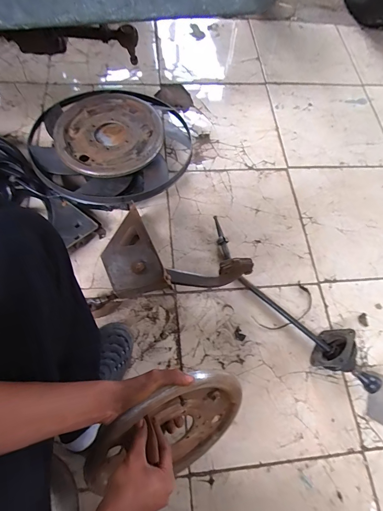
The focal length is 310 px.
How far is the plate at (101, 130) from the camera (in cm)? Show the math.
Opposite edges: (52, 135), (163, 135)
Actual size ≈ 31.3 cm
Size in the image = 163 - 52 = 111 px
Distance = focal length * actual size / size in the image = 310 * 31.3 / 111 = 87.4 cm
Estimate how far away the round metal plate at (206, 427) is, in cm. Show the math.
Opposite edges: (87, 484), (240, 385)
Actual size ≈ 32.7 cm
Size in the image = sqrt((240 - 87)^2 + (484 - 385)^2) = 182 px
Distance = focal length * actual size / size in the image = 310 * 32.7 / 182 = 55.7 cm
